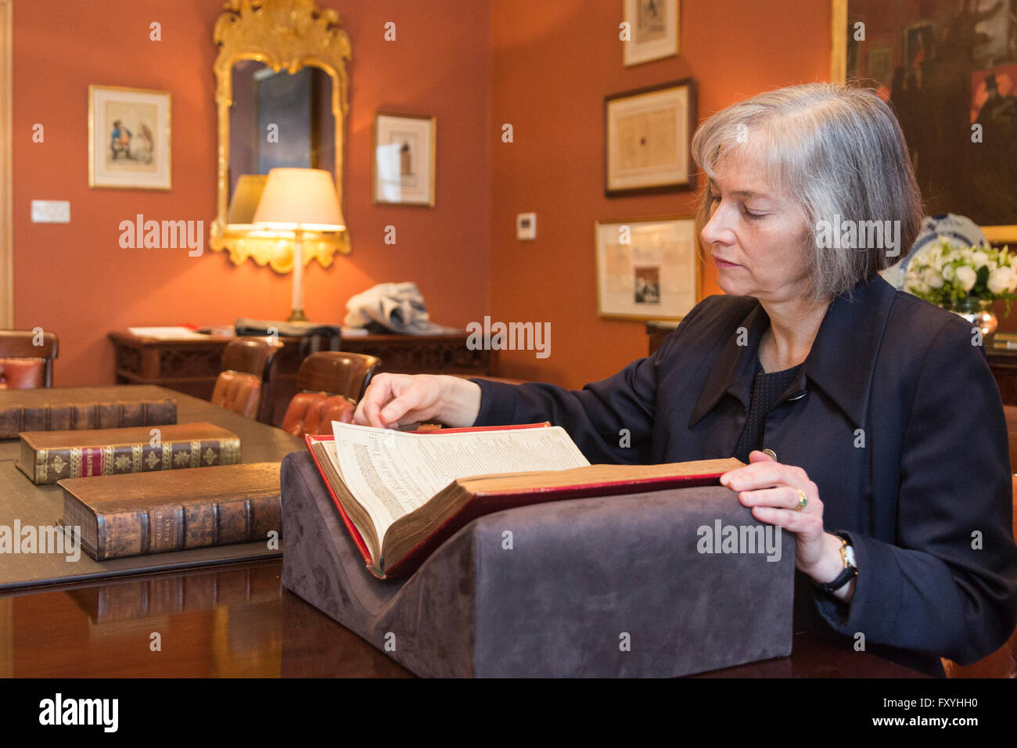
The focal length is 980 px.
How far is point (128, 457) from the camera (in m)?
1.649
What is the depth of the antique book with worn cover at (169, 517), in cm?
121.3
